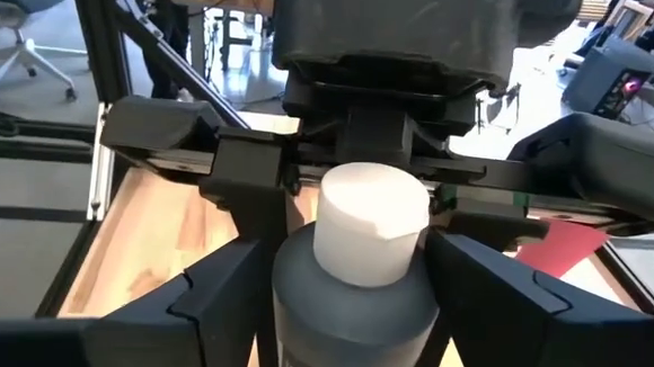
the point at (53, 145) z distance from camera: 536mm
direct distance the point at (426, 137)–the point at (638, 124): 3953mm
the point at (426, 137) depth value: 123mm
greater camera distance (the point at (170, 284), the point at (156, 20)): The point at (156, 20)
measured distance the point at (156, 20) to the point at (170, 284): 1663mm
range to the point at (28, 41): 2096mm
